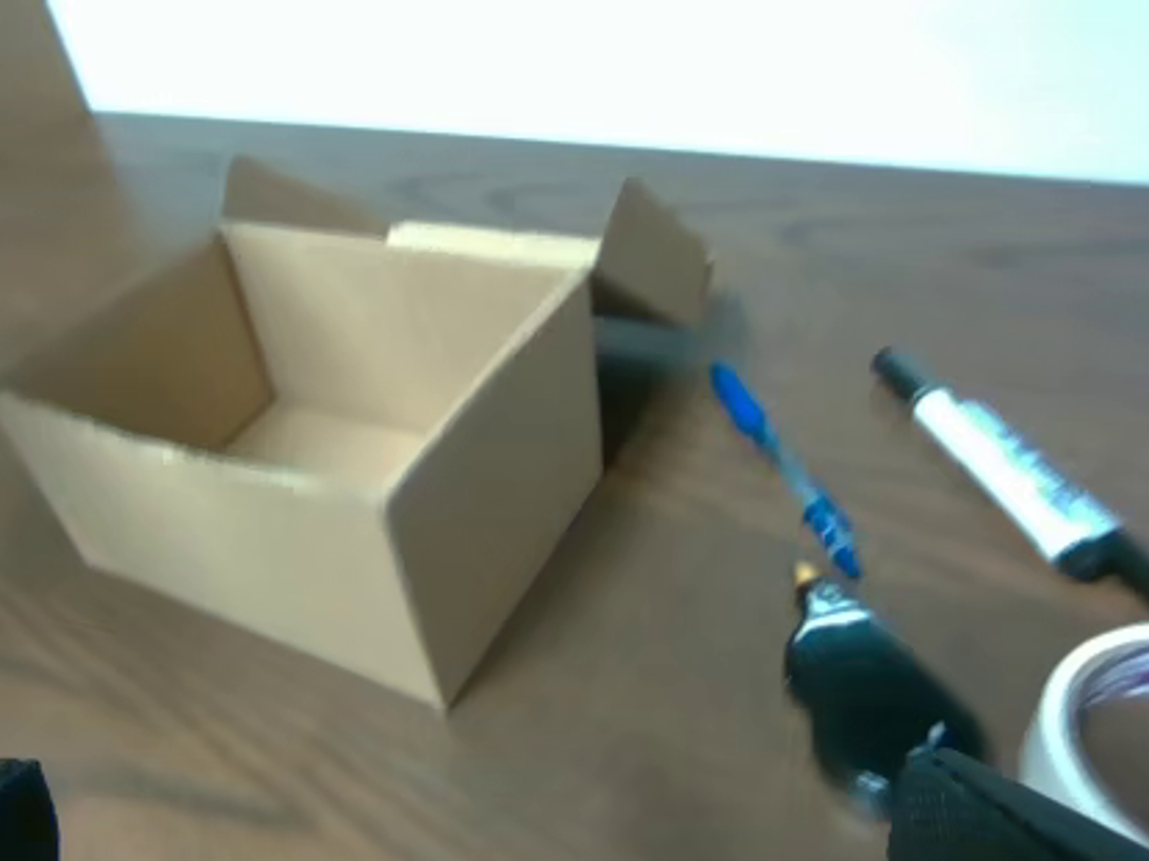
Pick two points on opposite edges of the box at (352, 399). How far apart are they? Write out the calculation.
Physical size ≈ 21.5 cm
Endpoints: (115, 302), (586, 495)
Size in pixels = √((586 - 115)² + (495 - 302)²) = 509 px
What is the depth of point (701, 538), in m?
0.352
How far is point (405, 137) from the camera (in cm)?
75.0
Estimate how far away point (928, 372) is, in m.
0.405
